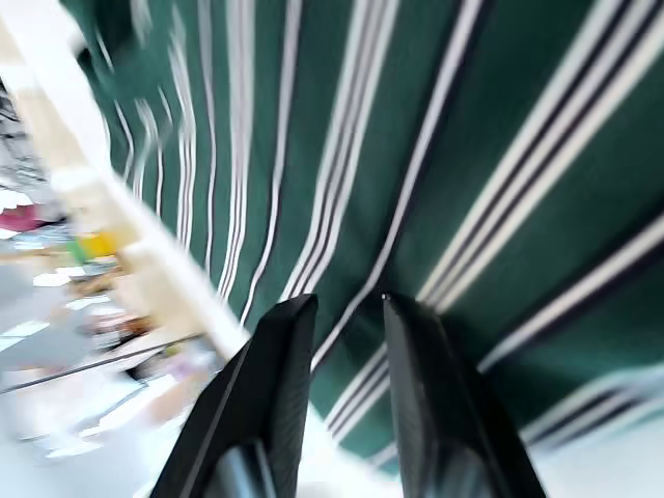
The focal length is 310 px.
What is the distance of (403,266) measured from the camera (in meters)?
0.09

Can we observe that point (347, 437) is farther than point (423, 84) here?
Yes

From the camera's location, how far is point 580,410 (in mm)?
79

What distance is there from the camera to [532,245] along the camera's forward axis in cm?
7.8

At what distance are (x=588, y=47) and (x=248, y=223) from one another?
0.12m

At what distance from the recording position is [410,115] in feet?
0.27

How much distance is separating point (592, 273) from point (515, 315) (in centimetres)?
1.9

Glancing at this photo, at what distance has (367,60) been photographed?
0.08 metres

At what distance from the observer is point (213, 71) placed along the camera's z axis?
0.426ft

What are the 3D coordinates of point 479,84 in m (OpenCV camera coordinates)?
(0.031, -0.041, 0.069)

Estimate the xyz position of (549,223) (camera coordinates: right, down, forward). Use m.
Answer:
(0.051, -0.012, 0.077)

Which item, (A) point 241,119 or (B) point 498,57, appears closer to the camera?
(B) point 498,57

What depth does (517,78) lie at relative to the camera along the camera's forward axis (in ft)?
0.22

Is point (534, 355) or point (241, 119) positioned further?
point (241, 119)

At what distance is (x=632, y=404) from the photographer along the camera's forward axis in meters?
0.07

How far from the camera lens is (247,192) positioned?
0.14 meters

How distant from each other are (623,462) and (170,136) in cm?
23.5

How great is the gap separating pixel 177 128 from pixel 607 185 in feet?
0.61

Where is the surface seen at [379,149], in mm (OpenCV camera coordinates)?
(11, -34, 87)

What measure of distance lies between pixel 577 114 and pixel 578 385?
62 mm
